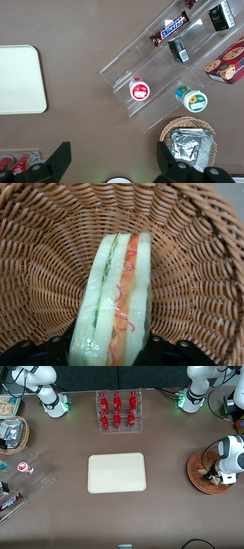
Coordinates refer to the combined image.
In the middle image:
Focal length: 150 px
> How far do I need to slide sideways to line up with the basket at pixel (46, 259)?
left 8.3 centimetres
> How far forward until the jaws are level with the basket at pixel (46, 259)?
3.2 centimetres
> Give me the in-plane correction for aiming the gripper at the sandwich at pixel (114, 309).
right 0.6 centimetres; up 3.8 centimetres
